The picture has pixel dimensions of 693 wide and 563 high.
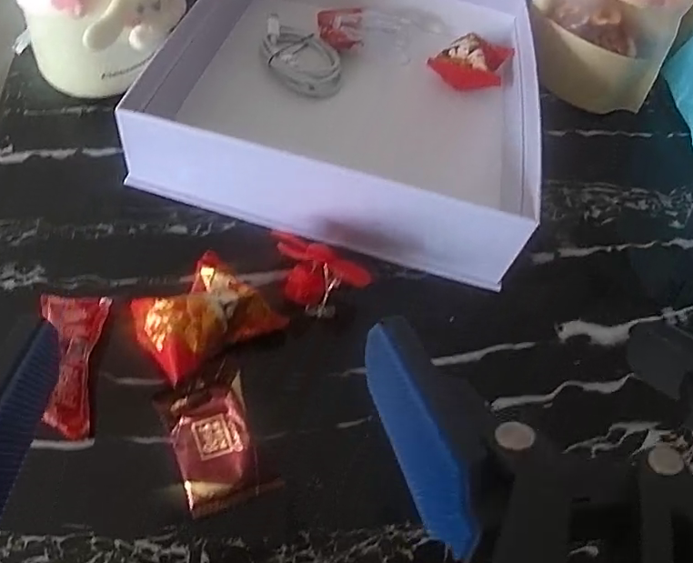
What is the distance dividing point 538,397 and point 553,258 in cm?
8.9

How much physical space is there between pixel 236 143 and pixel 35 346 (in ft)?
0.590

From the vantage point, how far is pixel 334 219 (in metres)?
0.288

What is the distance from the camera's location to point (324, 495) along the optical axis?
23.9 centimetres

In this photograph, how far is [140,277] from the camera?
0.277 meters

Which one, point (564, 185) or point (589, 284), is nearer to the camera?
point (589, 284)

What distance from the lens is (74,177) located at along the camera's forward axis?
0.301 meters

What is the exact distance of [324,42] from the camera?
0.376 metres

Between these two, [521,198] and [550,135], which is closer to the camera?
[521,198]

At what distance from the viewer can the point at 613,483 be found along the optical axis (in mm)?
80

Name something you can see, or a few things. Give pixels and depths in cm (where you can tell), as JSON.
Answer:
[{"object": "dark red square candy", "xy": [216, 441], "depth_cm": 23.2}, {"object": "small red sweet", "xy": [341, 23], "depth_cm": 37.3}, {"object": "red wrapped candy", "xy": [468, 61], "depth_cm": 36.1}, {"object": "coiled grey cable", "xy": [300, 59]}, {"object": "red-gold triangular candy", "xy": [203, 325], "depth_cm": 23.3}, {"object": "long red candy", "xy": [73, 366]}]

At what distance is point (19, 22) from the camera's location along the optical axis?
0.584m

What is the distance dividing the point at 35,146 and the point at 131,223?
9.4 cm

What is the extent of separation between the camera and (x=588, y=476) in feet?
0.270

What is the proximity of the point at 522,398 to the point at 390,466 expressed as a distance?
77 millimetres

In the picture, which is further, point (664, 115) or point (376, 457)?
point (664, 115)

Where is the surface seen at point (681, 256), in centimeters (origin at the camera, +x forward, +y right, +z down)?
(33.9, 23.5, -0.4)

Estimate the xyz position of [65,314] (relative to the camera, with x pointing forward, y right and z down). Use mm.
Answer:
(253, -138, 20)
